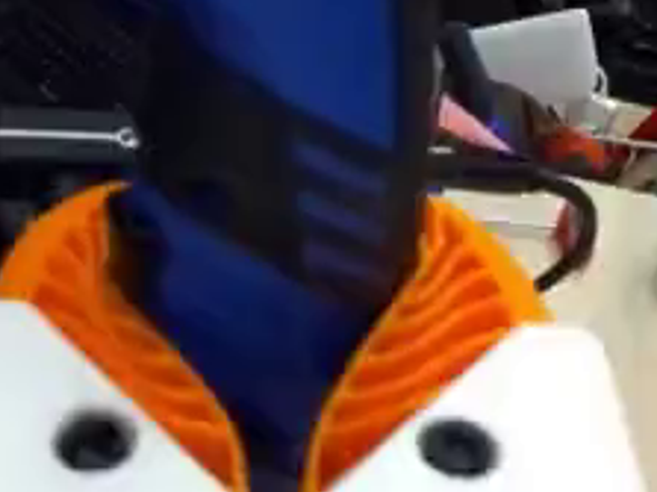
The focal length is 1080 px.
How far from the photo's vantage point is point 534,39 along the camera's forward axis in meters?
1.084

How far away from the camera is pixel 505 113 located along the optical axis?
3.537ft

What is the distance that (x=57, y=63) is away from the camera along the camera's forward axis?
0.976m

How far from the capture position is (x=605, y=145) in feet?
3.397

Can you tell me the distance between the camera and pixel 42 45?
39.43 inches
